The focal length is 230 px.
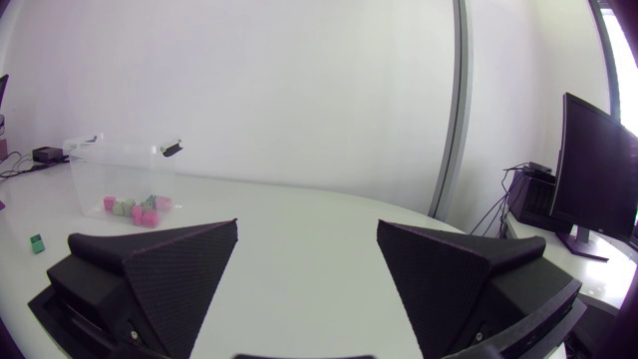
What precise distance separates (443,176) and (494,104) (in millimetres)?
708

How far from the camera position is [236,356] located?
0.575 ft

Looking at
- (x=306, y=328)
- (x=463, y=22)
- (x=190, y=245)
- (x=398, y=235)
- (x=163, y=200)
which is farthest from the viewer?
(x=463, y=22)

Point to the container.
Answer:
[101, 171]

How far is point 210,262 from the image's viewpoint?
2.92 inches

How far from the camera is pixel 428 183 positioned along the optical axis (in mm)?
908

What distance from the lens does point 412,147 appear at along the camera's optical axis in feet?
2.808

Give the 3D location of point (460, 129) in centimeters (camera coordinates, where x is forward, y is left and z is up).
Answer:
(59.2, -47.0, 12.2)

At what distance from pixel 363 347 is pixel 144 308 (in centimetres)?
27.1

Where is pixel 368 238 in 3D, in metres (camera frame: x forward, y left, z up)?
(0.490, -0.133, -0.162)

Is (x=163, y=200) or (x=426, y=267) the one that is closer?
(x=426, y=267)

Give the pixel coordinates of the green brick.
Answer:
(36, 244)

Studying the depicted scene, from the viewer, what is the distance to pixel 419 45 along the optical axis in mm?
756

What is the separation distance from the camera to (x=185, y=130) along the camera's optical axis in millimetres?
728

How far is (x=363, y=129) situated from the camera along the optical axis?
0.812m

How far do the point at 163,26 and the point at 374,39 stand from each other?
0.817 meters

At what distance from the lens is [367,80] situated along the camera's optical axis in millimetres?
770

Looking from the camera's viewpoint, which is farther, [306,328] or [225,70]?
[225,70]

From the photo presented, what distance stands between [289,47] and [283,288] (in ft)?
2.374
